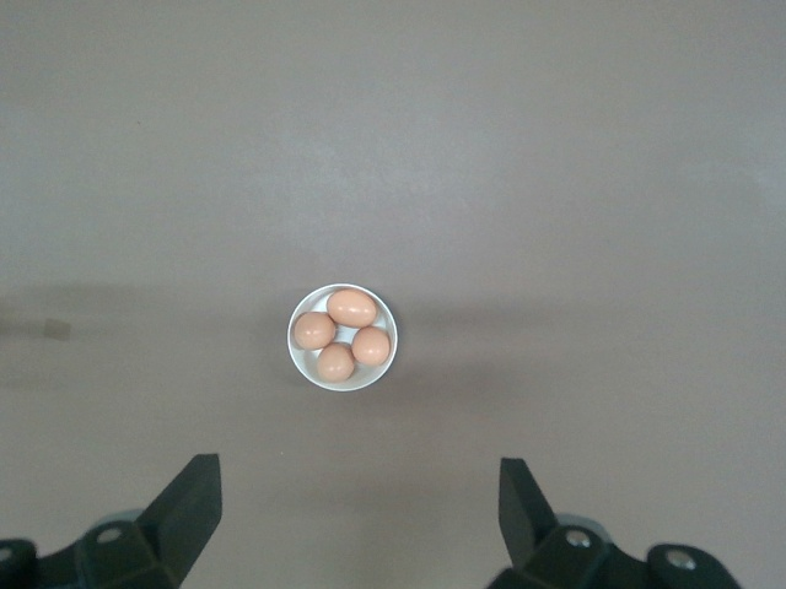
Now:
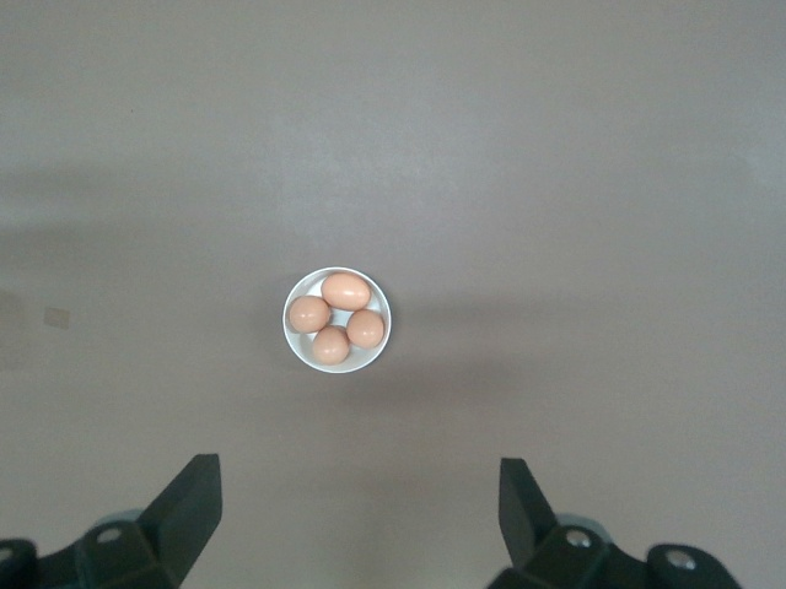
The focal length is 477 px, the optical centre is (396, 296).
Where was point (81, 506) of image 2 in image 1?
[78, 521]
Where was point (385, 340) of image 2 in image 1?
[390, 358]
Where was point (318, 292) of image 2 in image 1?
[324, 308]
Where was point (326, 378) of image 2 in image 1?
[330, 395]
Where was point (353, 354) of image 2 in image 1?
[358, 371]
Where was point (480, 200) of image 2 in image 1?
[489, 217]
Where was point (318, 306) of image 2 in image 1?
[323, 322]
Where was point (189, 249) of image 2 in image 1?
[194, 262]
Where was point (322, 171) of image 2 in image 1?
[329, 185]
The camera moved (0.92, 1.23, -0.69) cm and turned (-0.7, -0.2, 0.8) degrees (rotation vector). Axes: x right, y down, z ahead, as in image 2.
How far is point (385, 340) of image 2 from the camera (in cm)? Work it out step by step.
Same point in image 1: (390, 358)
Lens distortion: small
With the camera's turn undone = (390, 358) rotated by (0.7, 0.2, -0.8) degrees = (392, 352)
Shift in y = 352 - 340 = 12 px
Pixels from centre = 352 - 296 = 56 px
Depth = (focal length · move down - pixels from centre · move ahead) / shift = (477 · 1.23 - 56 · (-0.69)) / 12 = (586.71 - (-38.64)) / 12 = 625.35 / 12 = 52.1 cm
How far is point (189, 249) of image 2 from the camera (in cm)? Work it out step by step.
Same point in image 1: (194, 262)
Lens distortion: small
With the camera's turn undone = (194, 262) rotated by (0.7, 0.2, -0.8) degrees = (195, 259)
Shift in y = 259 - 249 = 10 px
Pixels from centre = 259 - 296 = -37 px
Depth = (focal length · move down - pixels from centre · move ahead) / shift = (477 · 1.23 - (-37) · (-0.69)) / 10 = (586.71 - 25.53) / 10 = 561.18 / 10 = 56.1 cm
